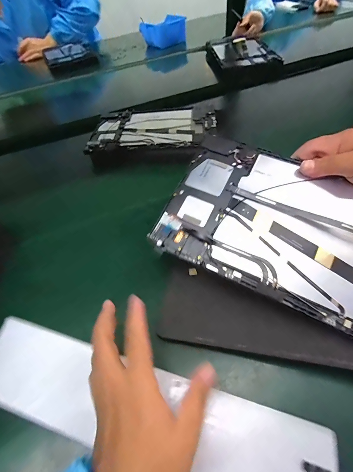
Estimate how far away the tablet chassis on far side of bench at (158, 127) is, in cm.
48.4
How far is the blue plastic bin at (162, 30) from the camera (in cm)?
86.3
